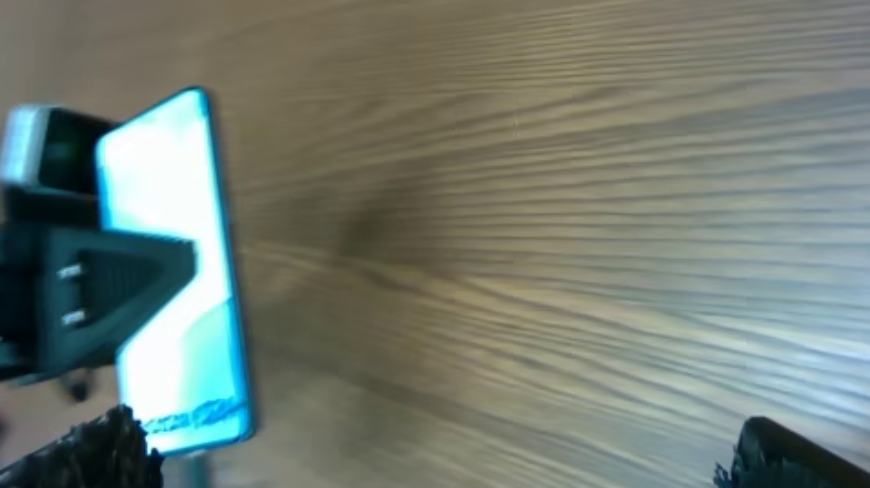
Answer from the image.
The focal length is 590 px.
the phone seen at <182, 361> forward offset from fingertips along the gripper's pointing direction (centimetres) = 13
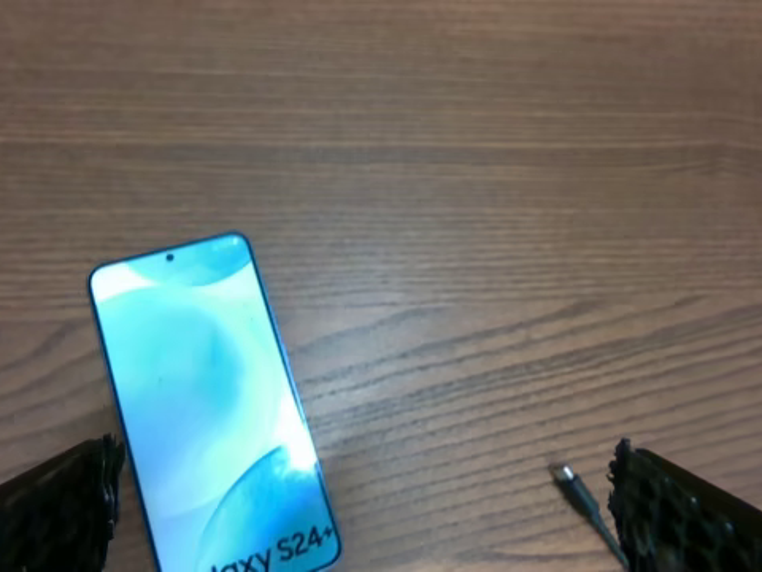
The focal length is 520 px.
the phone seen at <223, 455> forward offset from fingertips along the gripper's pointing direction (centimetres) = 10
